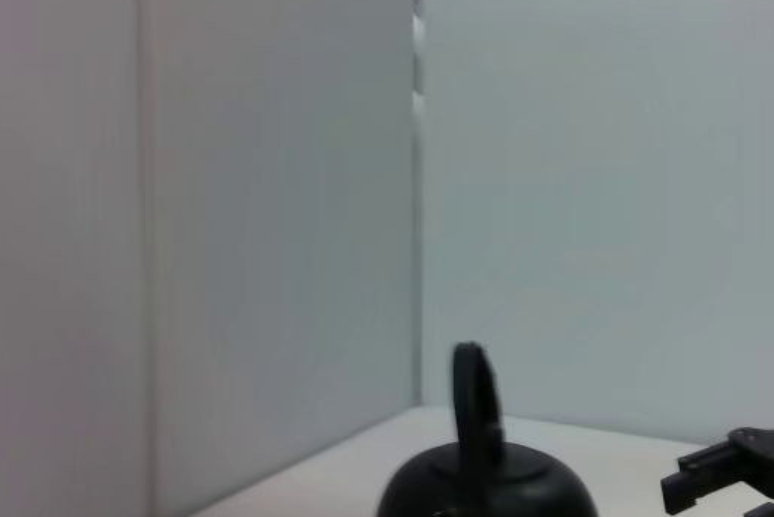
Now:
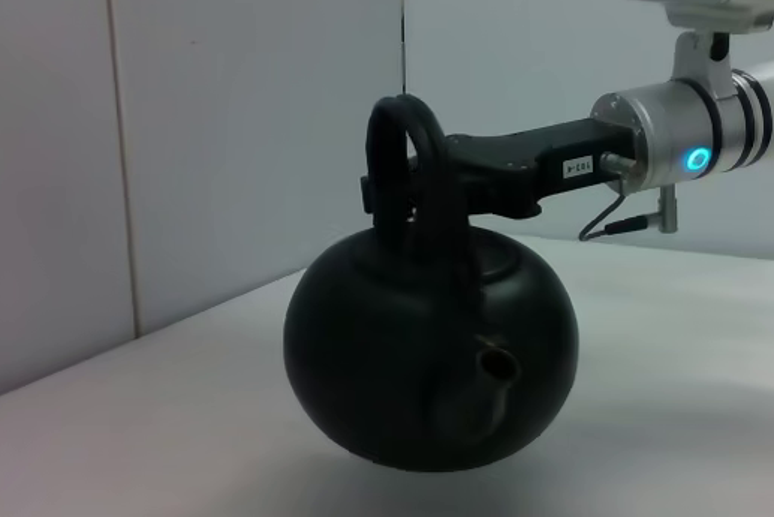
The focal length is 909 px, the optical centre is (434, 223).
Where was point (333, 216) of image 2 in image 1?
[344, 395]
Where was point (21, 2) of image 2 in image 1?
[65, 197]
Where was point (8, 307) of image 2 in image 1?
[22, 504]
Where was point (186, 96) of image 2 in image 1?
[212, 281]
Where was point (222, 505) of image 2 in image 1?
out of view
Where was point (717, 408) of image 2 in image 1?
out of view
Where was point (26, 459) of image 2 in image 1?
out of view
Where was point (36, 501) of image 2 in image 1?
out of view
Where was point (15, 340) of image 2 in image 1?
out of view
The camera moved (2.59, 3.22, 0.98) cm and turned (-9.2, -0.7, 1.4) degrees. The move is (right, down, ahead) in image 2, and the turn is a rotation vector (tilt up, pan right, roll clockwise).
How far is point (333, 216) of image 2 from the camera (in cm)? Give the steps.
Match in image 1: (344, 395)
Lens distortion: small
With the camera's turn undone = (344, 395) rotated by (9.2, 0.7, -1.4) degrees = (359, 249)
Shift in y = 249 - 216 = 33 px
Pixels from centre = 249 - 223 = 26 px
Depth = (focal length · move down - pixels from centre · move ahead) / shift = (909 · 3.22 - 26 · 0.98) / 33 = (2926.98 - 25.48) / 33 = 2901.5 / 33 = 87.9 cm
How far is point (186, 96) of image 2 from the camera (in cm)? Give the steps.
Match in image 1: (212, 281)
Lens distortion: small
With the camera's turn undone = (212, 281) rotated by (9.2, 0.7, -1.4) degrees = (223, 140)
Shift in y = 140 - 96 = 44 px
Pixels from centre = 140 - 223 = -83 px
Depth = (focal length · move down - pixels from centre · move ahead) / shift = (909 · 3.22 - (-83) · 0.98) / 44 = (2926.98 - (-81.34)) / 44 = 3008.32 / 44 = 68.4 cm
